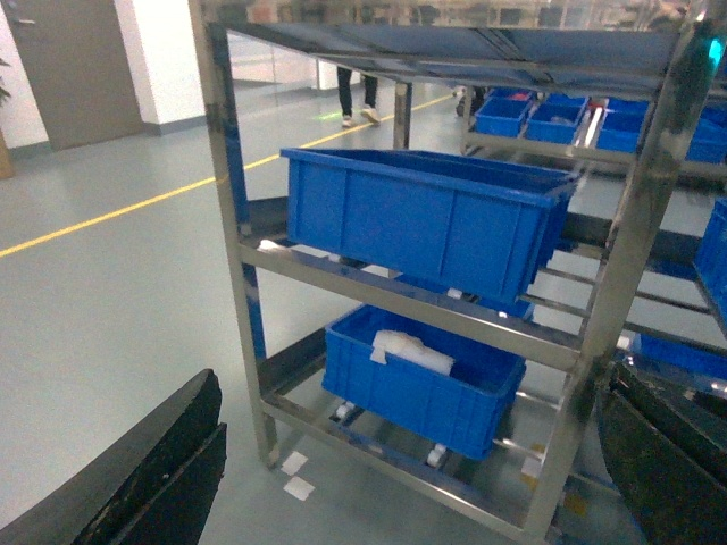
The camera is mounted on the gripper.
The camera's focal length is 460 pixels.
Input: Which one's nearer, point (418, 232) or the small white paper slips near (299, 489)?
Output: point (418, 232)
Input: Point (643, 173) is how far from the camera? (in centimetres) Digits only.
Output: 48.1
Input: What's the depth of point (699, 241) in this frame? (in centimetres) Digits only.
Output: 111.4
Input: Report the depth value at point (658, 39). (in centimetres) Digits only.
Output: 46.3
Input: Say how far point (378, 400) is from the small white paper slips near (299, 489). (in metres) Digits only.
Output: 0.369
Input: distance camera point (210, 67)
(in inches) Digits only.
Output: 28.7
